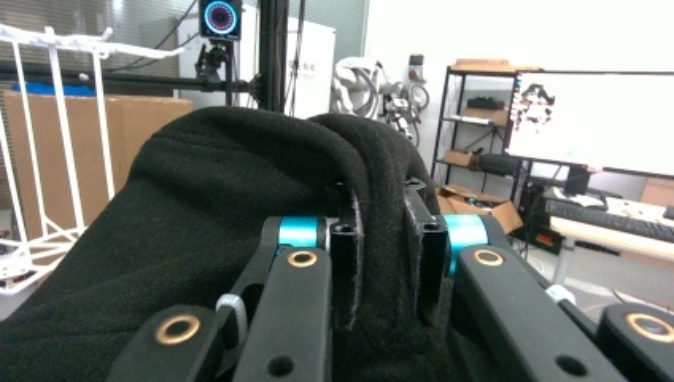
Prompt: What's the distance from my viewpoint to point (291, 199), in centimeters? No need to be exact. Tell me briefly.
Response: Roughly 12 centimetres from the viewpoint.

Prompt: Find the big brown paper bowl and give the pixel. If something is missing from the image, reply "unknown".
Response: unknown

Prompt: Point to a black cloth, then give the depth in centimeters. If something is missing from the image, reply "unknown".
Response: (199, 231), 12 centimetres

